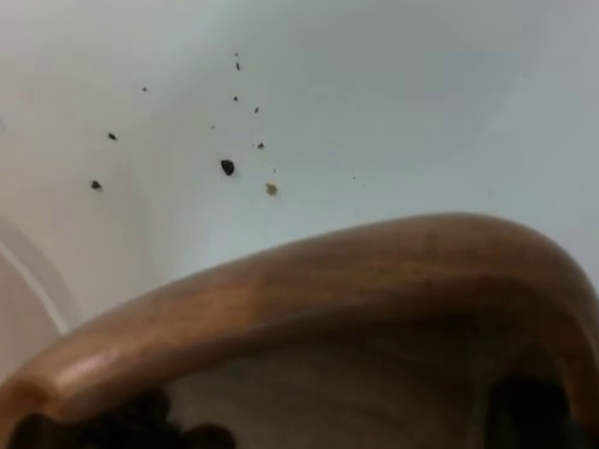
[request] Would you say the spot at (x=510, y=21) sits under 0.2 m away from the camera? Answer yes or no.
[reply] No
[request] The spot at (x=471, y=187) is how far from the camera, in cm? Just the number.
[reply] 27.9
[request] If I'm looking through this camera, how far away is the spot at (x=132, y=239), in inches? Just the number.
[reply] 11.0
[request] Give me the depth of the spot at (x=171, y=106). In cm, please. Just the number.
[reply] 27.7
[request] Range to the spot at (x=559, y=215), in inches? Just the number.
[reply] 11.0
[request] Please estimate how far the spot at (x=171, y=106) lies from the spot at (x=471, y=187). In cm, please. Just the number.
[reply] 11.6
